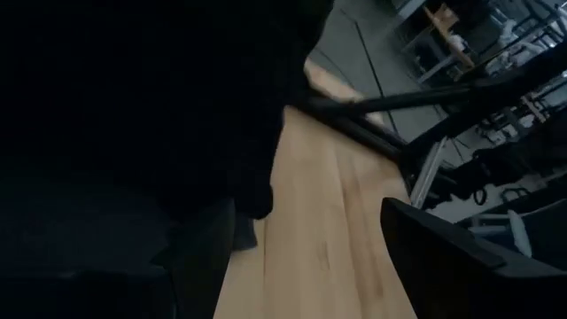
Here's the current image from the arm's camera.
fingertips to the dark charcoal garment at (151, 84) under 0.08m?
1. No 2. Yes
1. No

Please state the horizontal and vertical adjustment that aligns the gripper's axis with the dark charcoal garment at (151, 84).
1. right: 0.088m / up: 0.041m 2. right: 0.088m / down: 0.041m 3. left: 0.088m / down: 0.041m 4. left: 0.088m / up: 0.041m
4. left: 0.088m / up: 0.041m

